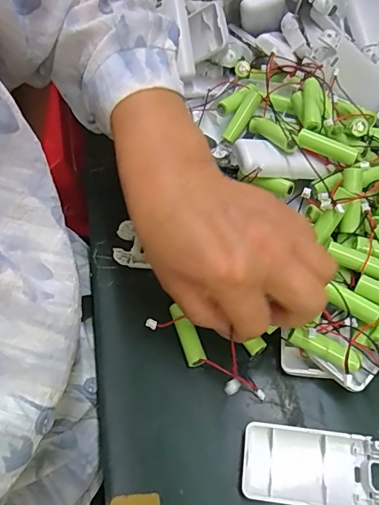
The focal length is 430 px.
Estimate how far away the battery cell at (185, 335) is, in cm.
33.2
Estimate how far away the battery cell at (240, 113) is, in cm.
39.4
